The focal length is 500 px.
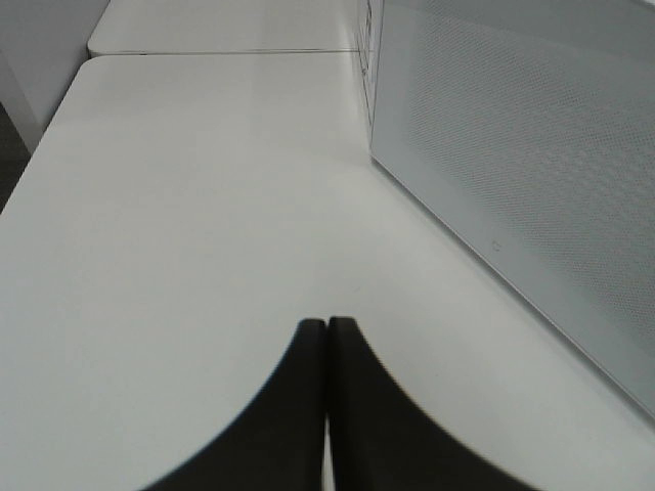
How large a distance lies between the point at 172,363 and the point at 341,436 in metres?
0.330

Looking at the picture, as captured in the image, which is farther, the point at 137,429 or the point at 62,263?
the point at 62,263

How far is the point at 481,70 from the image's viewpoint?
355mm

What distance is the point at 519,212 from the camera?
0.378m

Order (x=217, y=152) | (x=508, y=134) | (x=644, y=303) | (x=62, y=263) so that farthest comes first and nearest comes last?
(x=217, y=152)
(x=62, y=263)
(x=508, y=134)
(x=644, y=303)

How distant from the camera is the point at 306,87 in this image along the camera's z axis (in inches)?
25.24

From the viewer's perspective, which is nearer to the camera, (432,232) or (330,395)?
(330,395)

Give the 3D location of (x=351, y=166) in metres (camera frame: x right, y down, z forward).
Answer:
(0.028, -0.061, 0.540)

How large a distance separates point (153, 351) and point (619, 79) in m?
0.360

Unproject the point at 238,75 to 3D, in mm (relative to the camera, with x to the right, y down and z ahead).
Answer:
(-113, -194, 662)

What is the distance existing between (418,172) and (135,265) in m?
0.270

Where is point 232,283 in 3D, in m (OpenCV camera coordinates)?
(-0.080, 0.052, 0.435)

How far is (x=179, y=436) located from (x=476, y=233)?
0.282 meters

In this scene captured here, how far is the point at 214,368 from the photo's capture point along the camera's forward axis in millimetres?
382

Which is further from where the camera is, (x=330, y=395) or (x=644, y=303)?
(x=644, y=303)

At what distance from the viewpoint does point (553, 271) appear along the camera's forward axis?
373 mm

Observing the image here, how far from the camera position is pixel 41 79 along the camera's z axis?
58.0 centimetres

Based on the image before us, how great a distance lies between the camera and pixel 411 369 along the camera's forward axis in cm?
38.2

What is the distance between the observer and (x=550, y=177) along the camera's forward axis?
34.0 cm

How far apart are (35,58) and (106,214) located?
0.219 meters

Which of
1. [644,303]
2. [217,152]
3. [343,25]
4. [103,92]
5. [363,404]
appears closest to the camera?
[363,404]

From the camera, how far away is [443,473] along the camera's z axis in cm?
6.1

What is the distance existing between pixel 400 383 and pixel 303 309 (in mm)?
97
